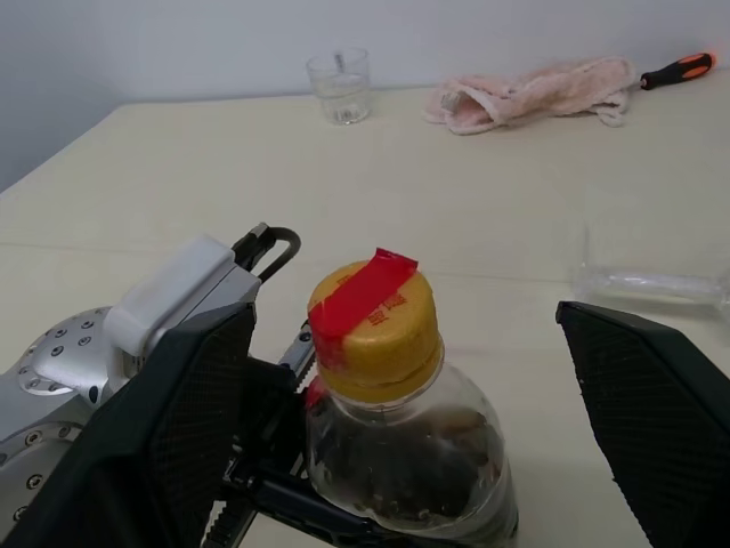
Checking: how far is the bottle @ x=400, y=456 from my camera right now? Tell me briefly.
The bottle @ x=400, y=456 appears at a camera distance of 11.2 centimetres.
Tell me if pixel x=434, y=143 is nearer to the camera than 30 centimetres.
no
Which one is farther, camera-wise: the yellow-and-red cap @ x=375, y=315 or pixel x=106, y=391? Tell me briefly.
Of the yellow-and-red cap @ x=375, y=315 and pixel x=106, y=391, the one sitting further away is pixel x=106, y=391.
